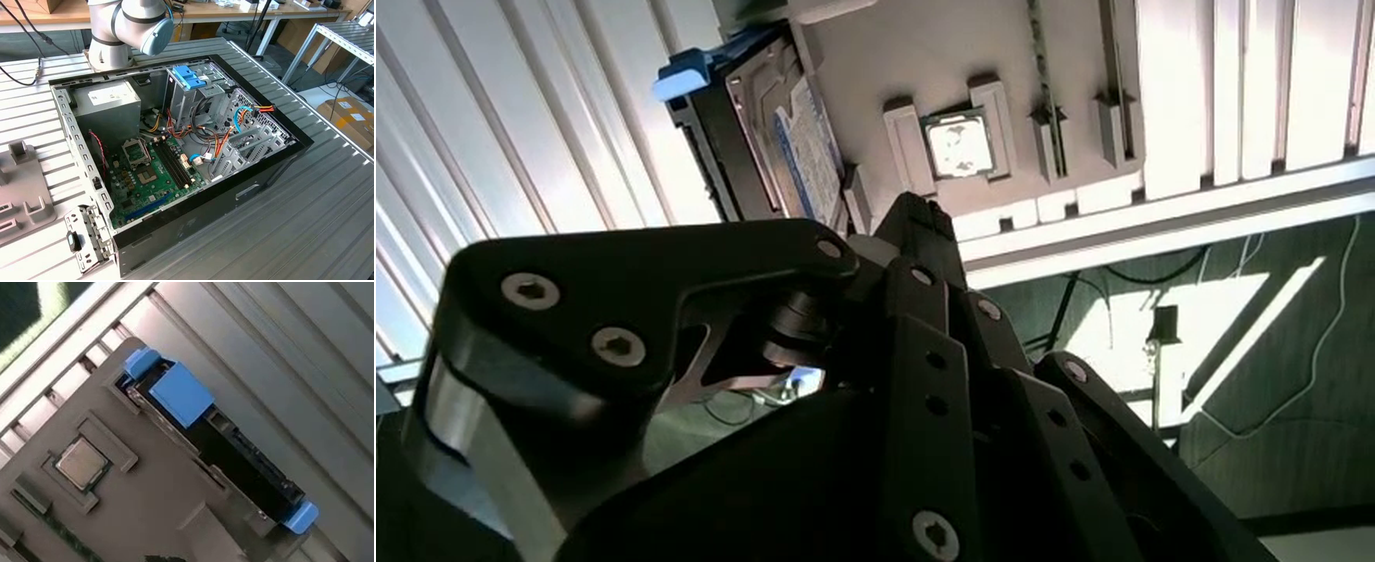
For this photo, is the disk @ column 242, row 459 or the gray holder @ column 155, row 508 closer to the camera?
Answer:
The disk is in front.
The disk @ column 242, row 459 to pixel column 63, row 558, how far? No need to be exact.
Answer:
Around 8 inches.
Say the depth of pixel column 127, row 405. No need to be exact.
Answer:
Roughly 12 inches.
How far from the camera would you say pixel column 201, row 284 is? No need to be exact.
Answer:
It's about 14 inches away.
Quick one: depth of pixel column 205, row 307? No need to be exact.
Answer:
Looks like 14 inches.
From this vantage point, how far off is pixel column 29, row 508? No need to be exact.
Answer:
That's 13 inches.
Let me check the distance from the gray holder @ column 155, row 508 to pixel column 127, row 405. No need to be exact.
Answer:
~4 inches
